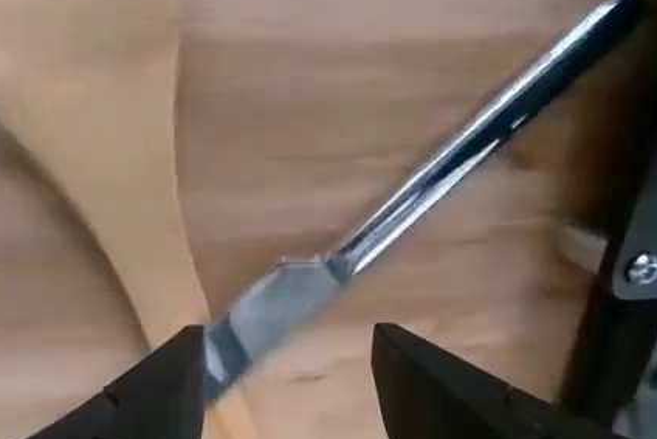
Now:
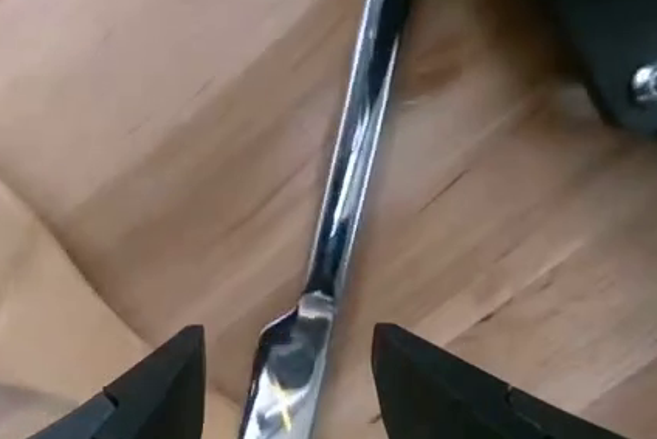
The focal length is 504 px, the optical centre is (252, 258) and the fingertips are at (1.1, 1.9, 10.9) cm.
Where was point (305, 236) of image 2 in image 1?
[362, 208]
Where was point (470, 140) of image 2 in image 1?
[499, 221]
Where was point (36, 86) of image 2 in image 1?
out of view
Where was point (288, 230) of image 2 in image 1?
[354, 192]
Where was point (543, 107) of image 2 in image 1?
[553, 233]
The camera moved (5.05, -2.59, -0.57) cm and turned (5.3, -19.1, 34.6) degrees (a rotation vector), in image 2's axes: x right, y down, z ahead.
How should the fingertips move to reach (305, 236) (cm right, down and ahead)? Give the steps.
Same point in image 1: (362, 208)
Lens distortion: small
Corrected for the turn = (362, 208) rotated by (-5.3, 19.1, -34.6) degrees = (503, 136)
Disparity in x = 503 - 305 = 198 px
Pixels from centre = 503 - 252 = 251 px
Depth = (focal length · move right - pixels from centre · move ahead) / disparity = (504 · 5.05 - 251 · (-0.57)) / 198 = (2545.2 - (-143.07)) / 198 = 2688.27 / 198 = 13.6 cm
Right of the camera = (x - centre x) · depth / focal length = (305 - 252) · 13.6 / 504 = 1.4 cm
Down from the camera = (y - centre y) · depth / focal length = (236 - 258) · 13.6 / 504 = -0.6 cm
Offset = (right, down, depth) - fingertips = (1.4, -0.6, 13.6) - (1.1, 1.9, 10.9) = (0.3, -2.5, 2.7) cm
Is that point where the fingertips would close? no
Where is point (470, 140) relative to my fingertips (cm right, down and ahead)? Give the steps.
Same point in image 1: (499, 221)
Lens distortion: small
Corrected for the turn = (499, 221) rotated by (-5.3, 19.1, -34.6) degrees = (666, 42)
Disparity in x = 666 - 470 = 196 px
Pixels from centre = 666 - 252 = 414 px
Depth = (focal length · move right - pixels from centre · move ahead) / disparity = (504 · 5.05 - 414 · (-0.57)) / 196 = (2545.2 - (-235.98)) / 196 = 2781.18 / 196 = 14.2 cm
Right of the camera = (x - centre x) · depth / focal length = (470 - 252) · 14.2 / 504 = 6.1 cm
Down from the camera = (y - centre y) · depth / focal length = (140 - 258) · 14.2 / 504 = -3.3 cm
Offset = (right, down, depth) - fingertips = (6.1, -3.3, 14.2) - (1.1, 1.9, 10.9) = (5.0, -5.2, 3.3) cm
Is that point where the fingertips would close? no
